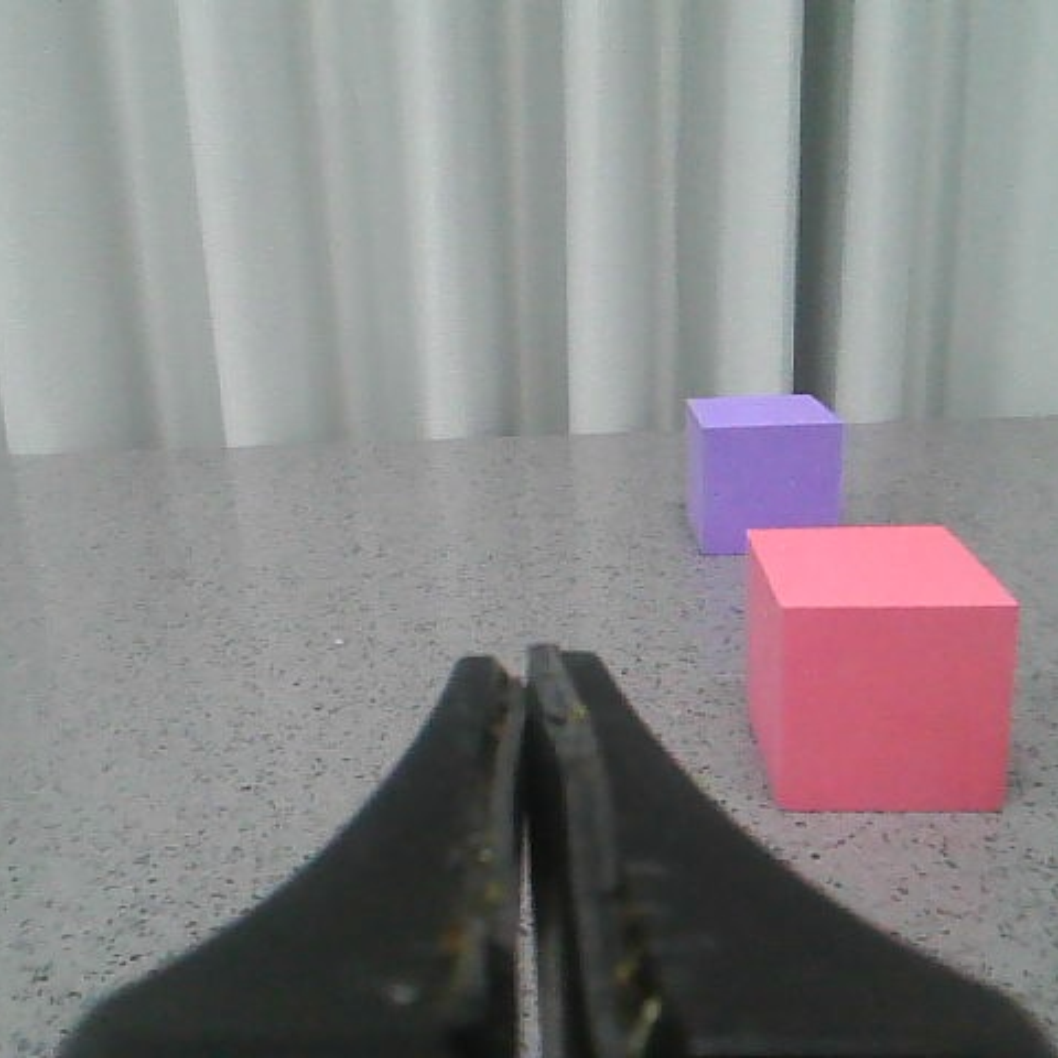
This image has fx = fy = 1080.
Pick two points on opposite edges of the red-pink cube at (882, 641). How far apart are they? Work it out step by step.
Real size ≈ 8.2 cm
Endpoints: (882, 527), (882, 810)
Size in pixels = 810 - 527 = 283 px
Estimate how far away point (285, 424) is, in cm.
72.6
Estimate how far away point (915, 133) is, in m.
0.68
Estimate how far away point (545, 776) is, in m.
0.10
